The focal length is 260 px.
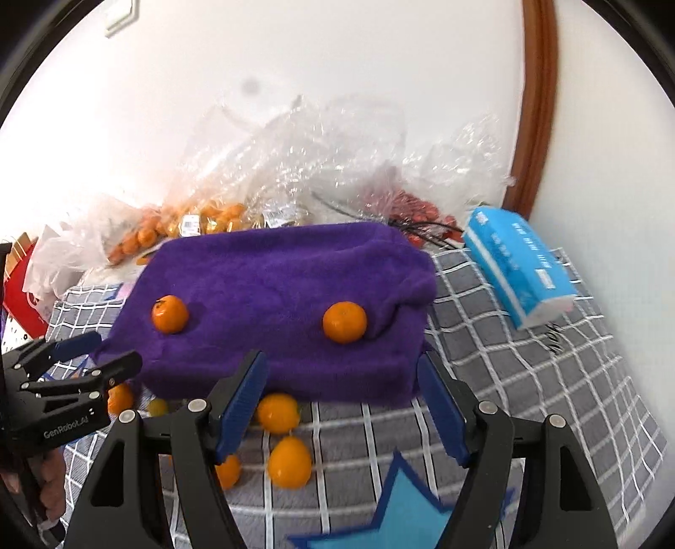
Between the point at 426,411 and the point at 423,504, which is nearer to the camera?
the point at 423,504

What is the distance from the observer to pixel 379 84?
338 millimetres

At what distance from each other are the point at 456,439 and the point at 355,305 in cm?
18.1

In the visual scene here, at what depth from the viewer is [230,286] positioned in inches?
12.02

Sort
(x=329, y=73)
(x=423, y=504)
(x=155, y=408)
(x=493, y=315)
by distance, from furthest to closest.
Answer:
(x=329, y=73) > (x=493, y=315) > (x=155, y=408) > (x=423, y=504)

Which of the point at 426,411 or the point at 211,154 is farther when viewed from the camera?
the point at 211,154

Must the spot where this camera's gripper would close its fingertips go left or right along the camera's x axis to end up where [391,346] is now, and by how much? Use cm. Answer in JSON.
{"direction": "right", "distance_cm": 4.1}

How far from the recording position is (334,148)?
290 millimetres

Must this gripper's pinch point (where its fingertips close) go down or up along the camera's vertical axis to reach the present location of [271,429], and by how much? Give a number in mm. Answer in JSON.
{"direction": "down", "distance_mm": 74}

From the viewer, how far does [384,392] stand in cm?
19.6

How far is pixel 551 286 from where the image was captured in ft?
0.68

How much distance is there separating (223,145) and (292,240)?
20.3cm

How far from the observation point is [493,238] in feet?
0.88

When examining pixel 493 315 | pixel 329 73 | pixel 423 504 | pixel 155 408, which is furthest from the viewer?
pixel 329 73

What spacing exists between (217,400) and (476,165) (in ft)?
1.46

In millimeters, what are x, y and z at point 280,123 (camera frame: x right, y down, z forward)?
(-99, -260, 346)

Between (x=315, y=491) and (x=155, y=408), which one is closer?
(x=315, y=491)

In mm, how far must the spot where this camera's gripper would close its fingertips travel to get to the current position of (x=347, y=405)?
97

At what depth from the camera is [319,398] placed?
0.658ft

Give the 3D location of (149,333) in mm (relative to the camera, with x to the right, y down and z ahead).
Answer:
(-224, 54, 238)

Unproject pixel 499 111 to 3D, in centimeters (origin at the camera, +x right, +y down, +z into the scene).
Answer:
(31.4, -35.2, 36.1)

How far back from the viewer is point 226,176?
14.30 inches

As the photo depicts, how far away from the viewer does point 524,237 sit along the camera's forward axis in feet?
0.84

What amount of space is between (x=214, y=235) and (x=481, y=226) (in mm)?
359

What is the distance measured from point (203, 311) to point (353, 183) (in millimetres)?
243

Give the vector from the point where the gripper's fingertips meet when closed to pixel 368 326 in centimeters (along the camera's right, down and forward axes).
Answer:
(2.3, 0.1, 11.7)

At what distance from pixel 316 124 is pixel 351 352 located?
0.27m
